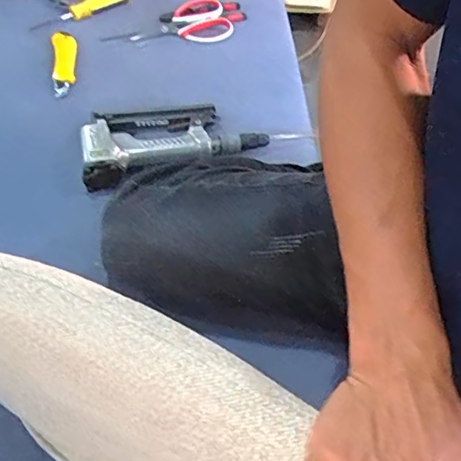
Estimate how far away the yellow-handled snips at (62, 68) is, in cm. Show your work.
Opposite edges: (61, 31), (62, 97)
Physical span ≈ 10.4 cm
Span in the image = sqrt((62 - 61)^2 + (97 - 31)^2) = 66 px
Focal length ≈ 540 px
Depth = focal length * physical span / span in the image = 540 * 10.4 / 66 = 85.1 cm
